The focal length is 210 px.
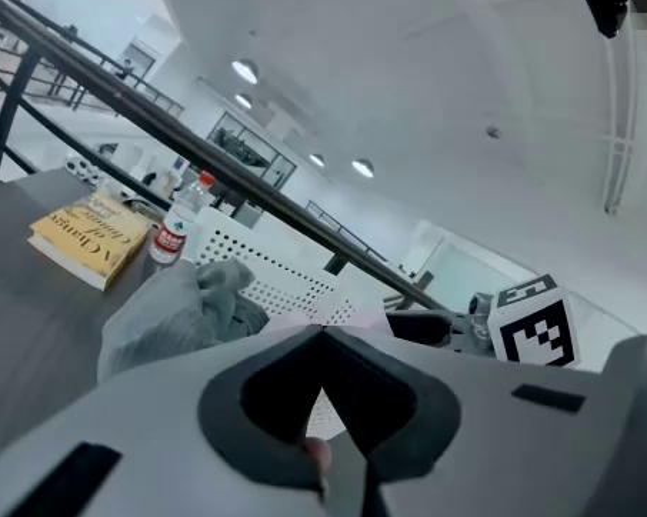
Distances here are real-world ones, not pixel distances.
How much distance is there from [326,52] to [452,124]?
257.3cm

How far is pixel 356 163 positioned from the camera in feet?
14.140

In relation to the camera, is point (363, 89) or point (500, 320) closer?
point (500, 320)

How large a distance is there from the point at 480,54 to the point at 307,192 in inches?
231.65

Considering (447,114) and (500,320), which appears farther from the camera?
(447,114)

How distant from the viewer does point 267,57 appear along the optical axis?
341.0cm

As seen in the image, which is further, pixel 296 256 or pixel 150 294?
pixel 296 256

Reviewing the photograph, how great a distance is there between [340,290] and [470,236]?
3.673 metres

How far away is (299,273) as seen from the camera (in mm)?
427

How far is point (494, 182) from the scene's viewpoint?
10.063ft

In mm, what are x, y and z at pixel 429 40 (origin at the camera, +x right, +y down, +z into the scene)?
(1391, -2690, 1733)

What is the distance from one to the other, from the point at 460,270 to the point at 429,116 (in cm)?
358.0

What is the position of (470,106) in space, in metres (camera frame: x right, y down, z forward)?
(2.203, -2.138, 2.318)

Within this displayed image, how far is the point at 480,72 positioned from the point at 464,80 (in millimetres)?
282

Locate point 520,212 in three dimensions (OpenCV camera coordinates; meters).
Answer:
(3.121, -0.603, 2.677)

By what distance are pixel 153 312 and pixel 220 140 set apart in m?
6.762

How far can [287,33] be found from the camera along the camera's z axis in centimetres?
257.4

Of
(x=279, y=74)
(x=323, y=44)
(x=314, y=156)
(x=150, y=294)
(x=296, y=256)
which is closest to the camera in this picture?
(x=150, y=294)

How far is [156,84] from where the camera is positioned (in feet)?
10.021

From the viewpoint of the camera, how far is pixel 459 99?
2.331 m

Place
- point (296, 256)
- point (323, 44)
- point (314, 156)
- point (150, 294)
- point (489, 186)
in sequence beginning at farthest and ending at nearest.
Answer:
point (314, 156), point (489, 186), point (323, 44), point (296, 256), point (150, 294)

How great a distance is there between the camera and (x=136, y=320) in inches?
3.93

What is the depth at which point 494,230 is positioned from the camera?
2931 millimetres
